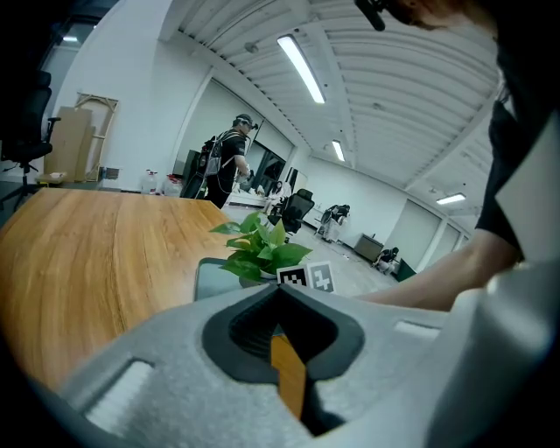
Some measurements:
What depth would a depth sensor at the camera report for the spot at pixel (289, 136), in feet?
12.9 feet
How far does the spot at pixel (213, 121) sit from the spot at pixel (301, 101), in feet?
6.5 feet
Find out if the spot at pixel (263, 175) is farther than 20 feet from the camera
Return a boolean.
false
